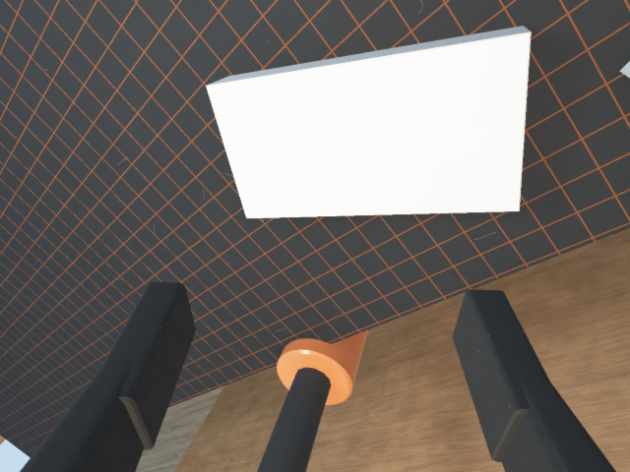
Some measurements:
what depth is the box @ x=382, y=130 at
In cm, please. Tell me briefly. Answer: Estimated at 26.6 centimeters.
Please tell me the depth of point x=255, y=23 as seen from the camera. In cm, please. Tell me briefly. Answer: Roughly 29.0 centimeters from the viewpoint.
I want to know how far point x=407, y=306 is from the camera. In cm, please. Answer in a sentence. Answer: I'd estimate 38.4 centimeters.
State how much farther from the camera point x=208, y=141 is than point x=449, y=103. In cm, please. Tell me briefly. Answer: 10.9 centimeters more distance.
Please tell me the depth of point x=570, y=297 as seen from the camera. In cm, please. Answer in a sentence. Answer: Point x=570, y=297 sits about 72.7 centimeters away.
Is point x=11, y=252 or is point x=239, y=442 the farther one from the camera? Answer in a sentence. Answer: It would be point x=239, y=442.
